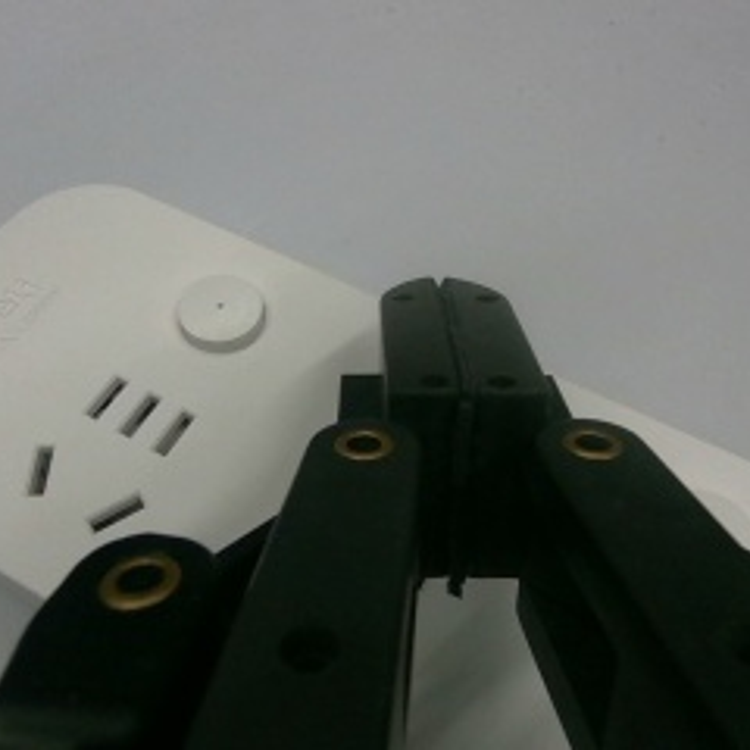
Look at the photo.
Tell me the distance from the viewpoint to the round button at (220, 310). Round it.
11 cm

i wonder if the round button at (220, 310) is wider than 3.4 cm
No

